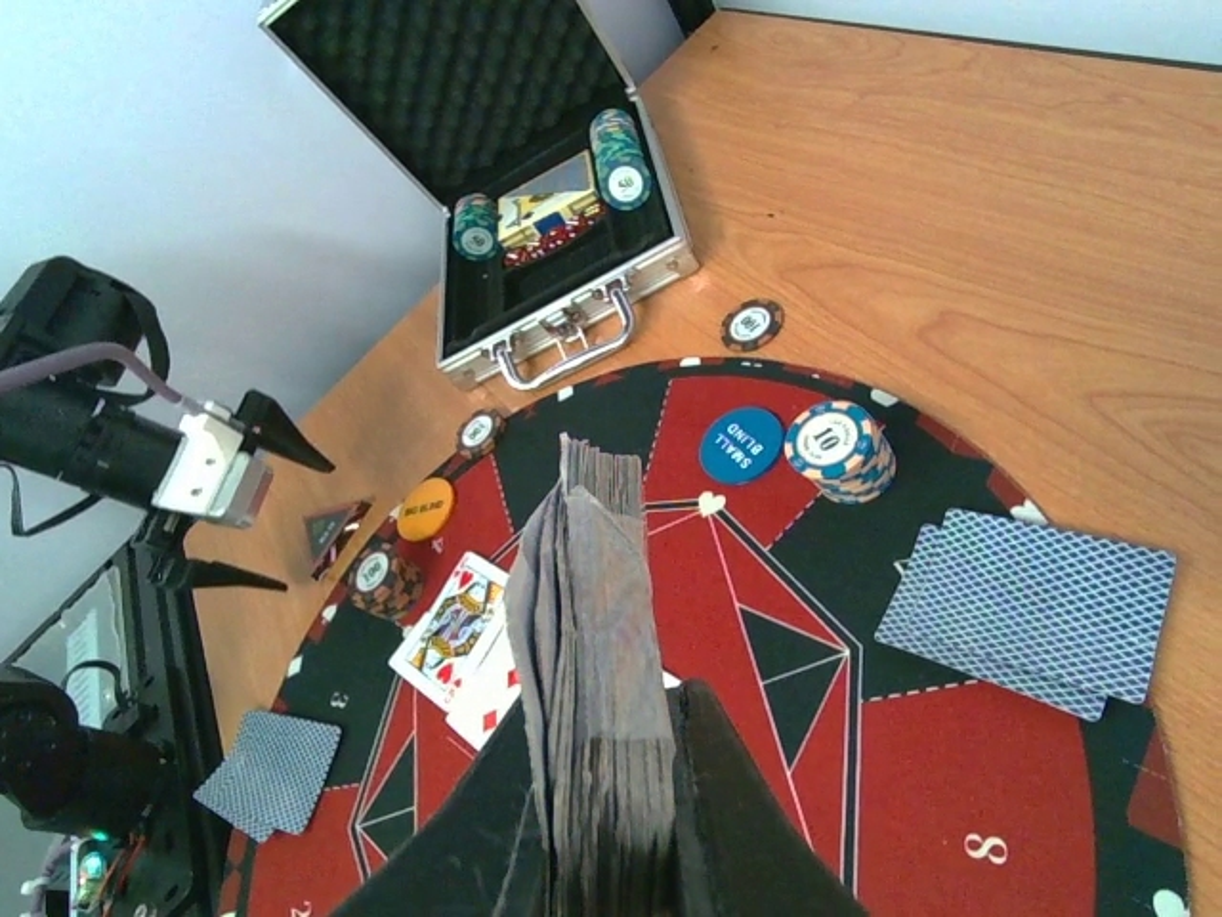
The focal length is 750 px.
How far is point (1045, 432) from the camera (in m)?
0.341
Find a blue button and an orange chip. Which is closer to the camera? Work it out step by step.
Blue button: at (739, 447), depth ≈ 41.6 cm
Orange chip: at (426, 507), depth ≈ 52.4 cm
Compare the depths: 41.6 < 52.4
Closer: blue button
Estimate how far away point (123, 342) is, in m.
0.473
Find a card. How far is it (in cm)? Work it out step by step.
Pixel: (451, 639)
Edges: (415, 687), (497, 569)
Apparent size = √((497 - 415)² + (687 - 569)²) = 144 px
Physical size ≈ 8.5 cm
Depth = focal length · physical size / apparent size = 750 · 8.5 / 144 = 44.3 cm
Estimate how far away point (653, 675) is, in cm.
8.7
